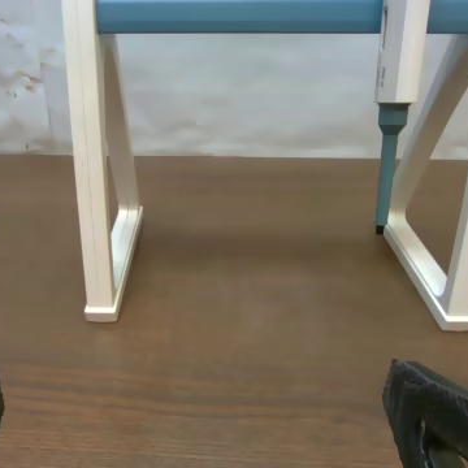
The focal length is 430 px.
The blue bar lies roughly 24.3 cm from the fingertips.
